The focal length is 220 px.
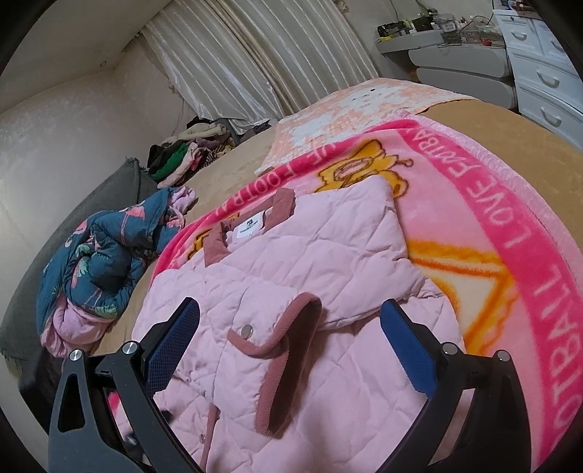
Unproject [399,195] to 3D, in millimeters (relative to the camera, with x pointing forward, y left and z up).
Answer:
(323, -176, 69)

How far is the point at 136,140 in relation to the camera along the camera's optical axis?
6.763ft

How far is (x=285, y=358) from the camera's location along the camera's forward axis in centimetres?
17.1

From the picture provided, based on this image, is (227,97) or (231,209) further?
(227,97)

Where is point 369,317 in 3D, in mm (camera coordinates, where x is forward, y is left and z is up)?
(196, -76, -75)

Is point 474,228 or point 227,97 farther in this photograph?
point 227,97

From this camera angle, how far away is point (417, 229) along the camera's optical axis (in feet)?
0.861

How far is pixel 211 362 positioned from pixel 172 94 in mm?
3133

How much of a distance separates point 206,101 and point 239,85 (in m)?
0.459

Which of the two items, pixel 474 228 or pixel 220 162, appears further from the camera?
pixel 220 162

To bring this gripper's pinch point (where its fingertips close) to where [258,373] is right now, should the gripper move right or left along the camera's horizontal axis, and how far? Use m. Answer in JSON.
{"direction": "left", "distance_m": 0.028}

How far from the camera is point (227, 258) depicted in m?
0.369

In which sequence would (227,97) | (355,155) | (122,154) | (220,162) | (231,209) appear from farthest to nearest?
(227,97) → (122,154) → (220,162) → (231,209) → (355,155)

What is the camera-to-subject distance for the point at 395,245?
21.5cm

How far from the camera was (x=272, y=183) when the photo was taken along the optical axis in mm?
590

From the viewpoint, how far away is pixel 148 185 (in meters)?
1.867

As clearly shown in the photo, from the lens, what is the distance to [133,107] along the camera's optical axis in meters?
2.099

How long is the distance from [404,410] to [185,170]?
7.202 ft

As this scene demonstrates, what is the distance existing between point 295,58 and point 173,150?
1.640 metres

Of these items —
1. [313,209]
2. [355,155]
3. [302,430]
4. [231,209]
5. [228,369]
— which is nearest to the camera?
[302,430]

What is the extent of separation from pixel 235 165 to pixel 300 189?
781mm

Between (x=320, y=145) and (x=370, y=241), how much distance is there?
1.736 ft

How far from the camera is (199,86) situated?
2057mm

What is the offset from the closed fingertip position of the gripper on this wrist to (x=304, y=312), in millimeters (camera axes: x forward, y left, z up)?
(72, -13, -32)

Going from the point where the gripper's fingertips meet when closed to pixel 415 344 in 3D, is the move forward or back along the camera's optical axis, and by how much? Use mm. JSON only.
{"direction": "back", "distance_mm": 58}

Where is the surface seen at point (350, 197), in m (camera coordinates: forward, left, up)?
(0.293, -0.082, 0.056)

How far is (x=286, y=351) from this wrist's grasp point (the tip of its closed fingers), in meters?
0.076
